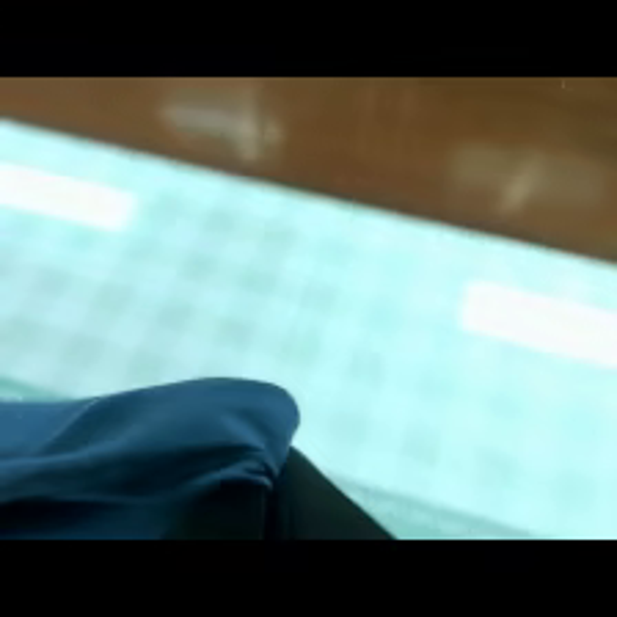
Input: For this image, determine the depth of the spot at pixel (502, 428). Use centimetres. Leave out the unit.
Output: 69.4
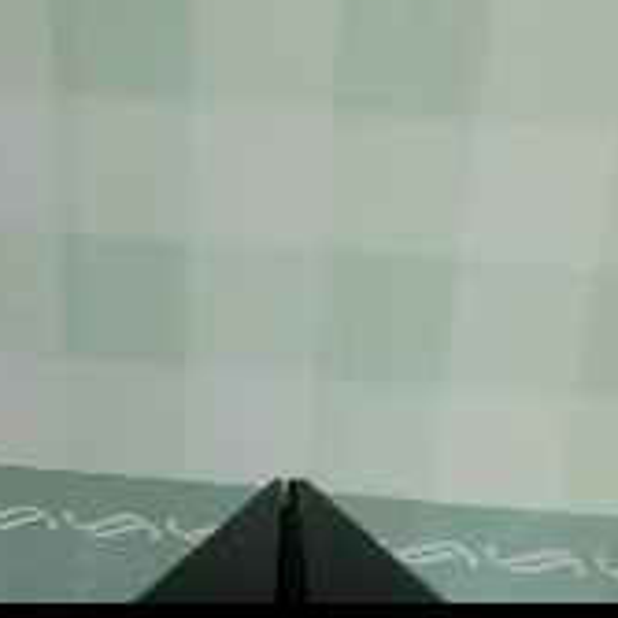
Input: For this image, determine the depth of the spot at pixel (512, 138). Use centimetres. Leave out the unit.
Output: 25.9
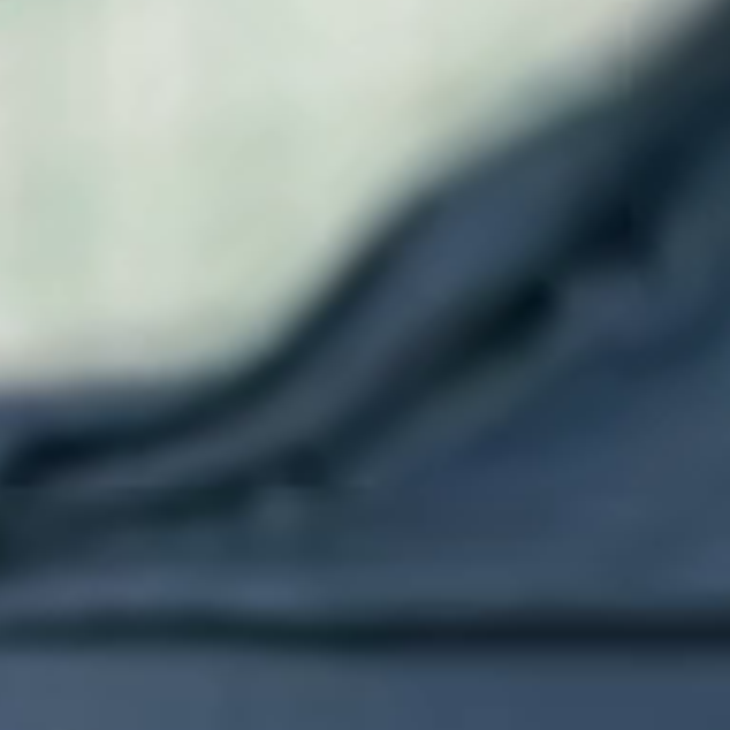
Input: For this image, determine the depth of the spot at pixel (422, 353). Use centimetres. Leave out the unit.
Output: 41.2
